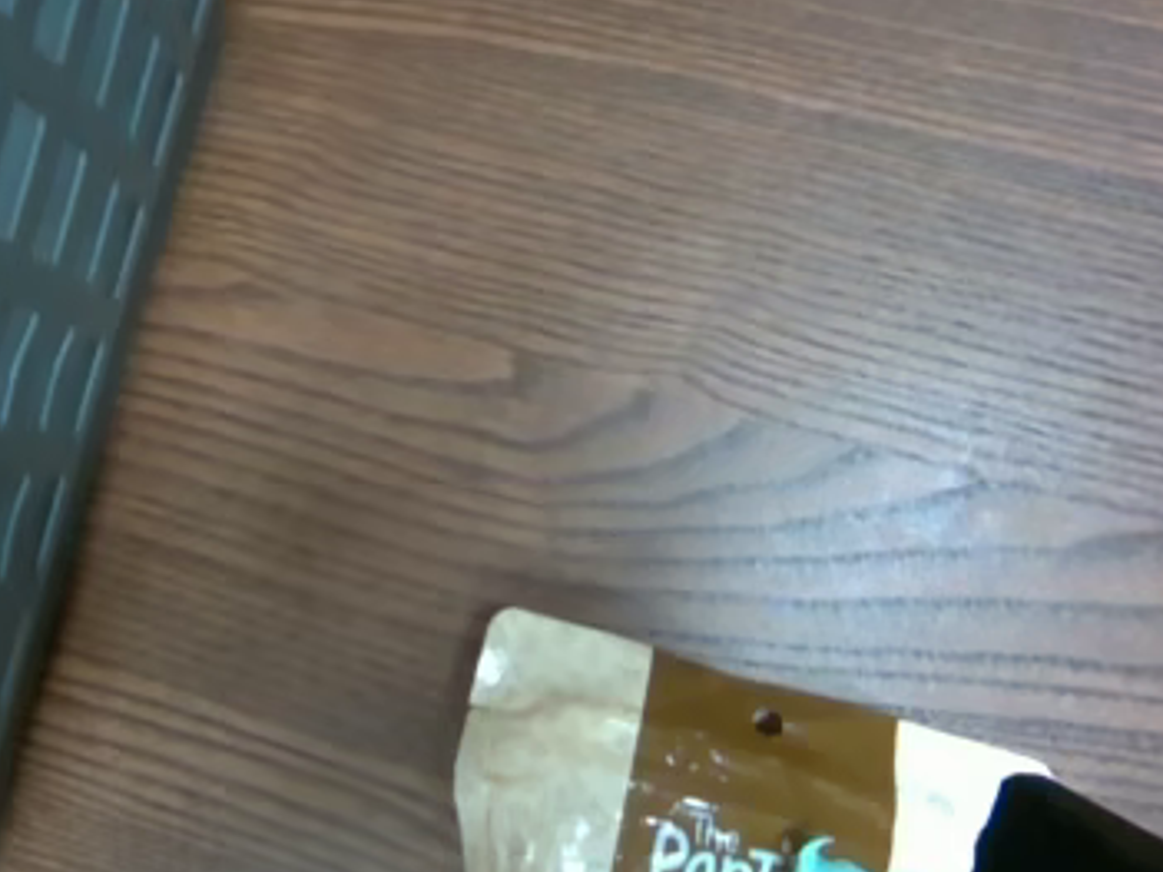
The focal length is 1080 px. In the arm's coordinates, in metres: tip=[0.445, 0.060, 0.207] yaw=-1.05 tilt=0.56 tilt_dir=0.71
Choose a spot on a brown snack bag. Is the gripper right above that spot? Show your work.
Brown snack bag: at (654, 774)
Where the gripper would land: (521, 642)
Offset right in the image ≈ 0.034 m
Offset up in the image ≈ -0.031 m
Image right, in the arm's axes = (cos(yaw), sin(yaw)) = (cos(-1.05), sin(-1.05)) = (0.498, -0.867)
Image up, in the arm's axes = (-sin(yaw), cos(yaw)) = (0.867, 0.498)
Move = offset right · image right + offset up · image up = 0.034 · (0.498, -0.867) + (-0.031) · (0.867, 0.498) = (-0.010, -0.045) m
New position = tip + move = (0.445, 0.060) + (-0.010, -0.045) = (0.435, 0.015) m
Length of the move = √((-0.010)² + (-0.045)²) = 0.046 m
Lined up (within 0.02 m)? 0.046 ≥ 0.02, so no
